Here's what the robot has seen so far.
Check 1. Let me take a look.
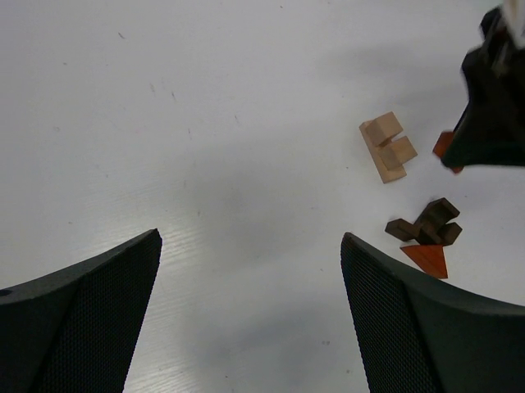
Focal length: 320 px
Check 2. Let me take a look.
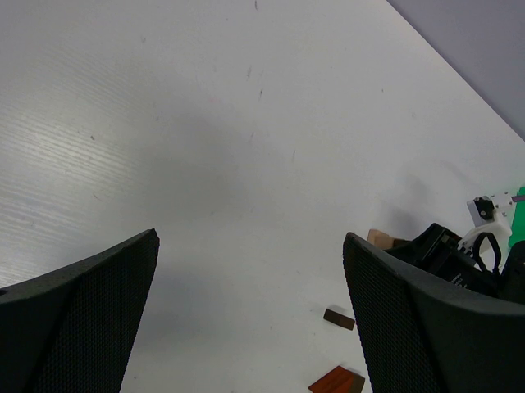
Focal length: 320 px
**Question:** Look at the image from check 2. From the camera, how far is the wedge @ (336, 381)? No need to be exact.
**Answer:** 0.43 metres.

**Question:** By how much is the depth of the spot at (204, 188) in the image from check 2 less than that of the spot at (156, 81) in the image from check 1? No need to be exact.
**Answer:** 0.05 metres.

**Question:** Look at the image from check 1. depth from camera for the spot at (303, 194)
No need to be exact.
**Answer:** 0.41 metres.

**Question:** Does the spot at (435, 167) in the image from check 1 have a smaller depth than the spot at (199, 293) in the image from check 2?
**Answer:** No.

